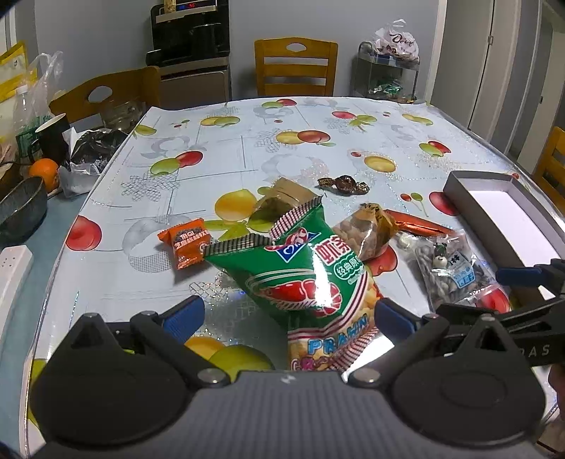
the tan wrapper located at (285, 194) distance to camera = 28.9 centimeters.
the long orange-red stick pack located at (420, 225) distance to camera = 27.8 centimeters.
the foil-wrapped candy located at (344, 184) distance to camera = 33.0 centimeters.
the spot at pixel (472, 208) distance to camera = 28.8 centimeters.
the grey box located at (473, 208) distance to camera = 28.7 centimeters.
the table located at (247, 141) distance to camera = 44.7 centimeters.
